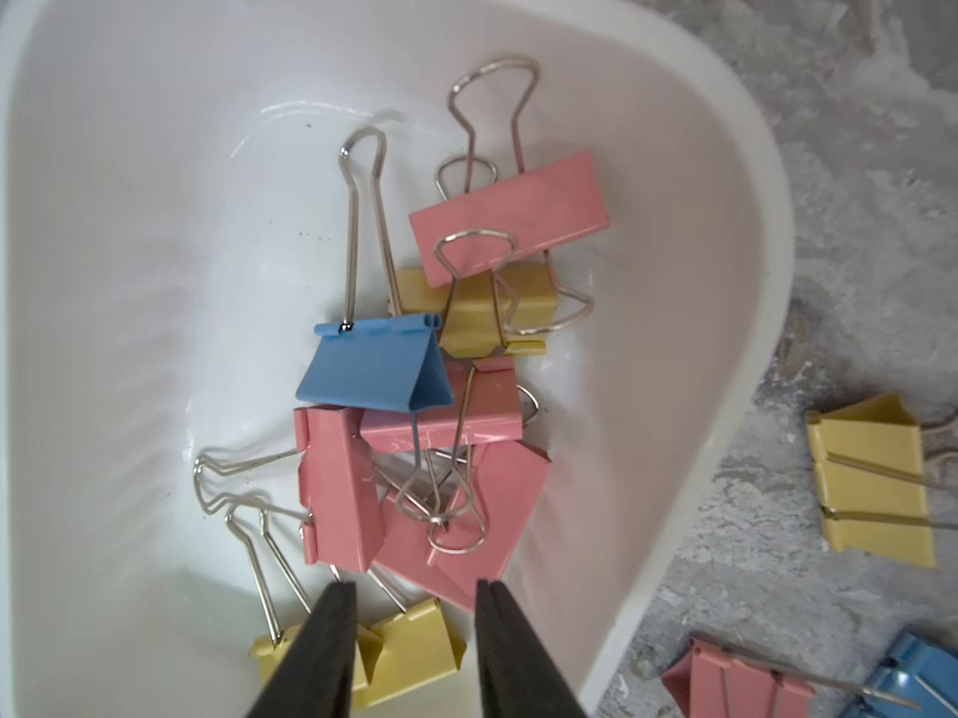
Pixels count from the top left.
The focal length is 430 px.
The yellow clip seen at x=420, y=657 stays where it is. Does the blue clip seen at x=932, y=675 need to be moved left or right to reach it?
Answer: left
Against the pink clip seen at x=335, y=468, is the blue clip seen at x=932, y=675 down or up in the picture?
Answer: down
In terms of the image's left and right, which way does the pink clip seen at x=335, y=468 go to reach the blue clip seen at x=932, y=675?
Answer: right
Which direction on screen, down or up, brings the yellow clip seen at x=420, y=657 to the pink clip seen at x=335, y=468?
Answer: up
